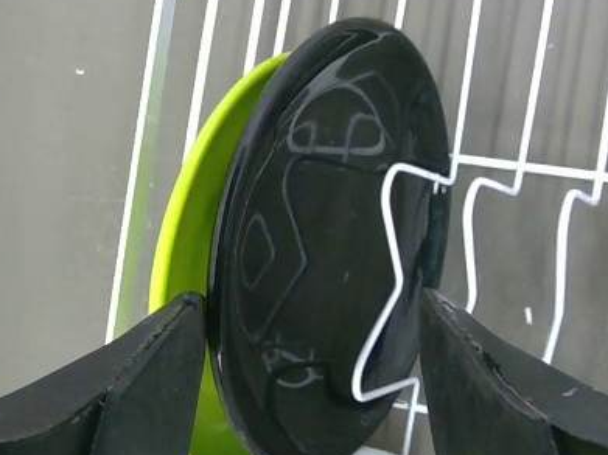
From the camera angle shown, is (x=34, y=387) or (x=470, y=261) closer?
(x=34, y=387)

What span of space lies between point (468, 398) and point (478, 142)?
0.20 m

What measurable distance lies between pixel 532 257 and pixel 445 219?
0.06m

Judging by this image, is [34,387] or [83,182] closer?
[34,387]

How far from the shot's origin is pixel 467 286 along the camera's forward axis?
0.28 meters

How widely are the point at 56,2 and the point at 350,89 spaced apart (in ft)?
0.69

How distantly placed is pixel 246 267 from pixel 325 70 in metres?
0.06

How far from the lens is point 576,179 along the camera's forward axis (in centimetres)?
27.2

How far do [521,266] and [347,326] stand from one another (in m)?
0.12

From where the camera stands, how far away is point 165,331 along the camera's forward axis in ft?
0.38

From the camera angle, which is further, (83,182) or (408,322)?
(83,182)

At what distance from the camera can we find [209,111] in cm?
30.0

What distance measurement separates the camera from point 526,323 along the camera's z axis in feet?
0.90

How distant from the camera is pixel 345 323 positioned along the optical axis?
19.5 cm

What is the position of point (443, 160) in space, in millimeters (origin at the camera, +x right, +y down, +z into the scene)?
(53, -25, 228)

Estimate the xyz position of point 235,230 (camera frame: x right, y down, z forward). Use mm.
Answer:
(-17, 1, 151)

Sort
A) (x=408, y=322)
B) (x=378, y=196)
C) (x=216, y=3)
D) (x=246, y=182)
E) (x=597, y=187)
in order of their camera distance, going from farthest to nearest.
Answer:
(x=216, y=3) > (x=597, y=187) > (x=408, y=322) > (x=378, y=196) > (x=246, y=182)

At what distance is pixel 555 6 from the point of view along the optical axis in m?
0.27

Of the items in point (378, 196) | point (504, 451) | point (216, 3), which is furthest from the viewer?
point (216, 3)

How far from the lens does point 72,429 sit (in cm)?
7.0

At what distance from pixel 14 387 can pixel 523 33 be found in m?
0.31

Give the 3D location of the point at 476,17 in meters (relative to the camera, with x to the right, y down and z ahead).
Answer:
(0.080, -0.097, 0.280)

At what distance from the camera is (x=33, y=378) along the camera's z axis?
1.033 ft
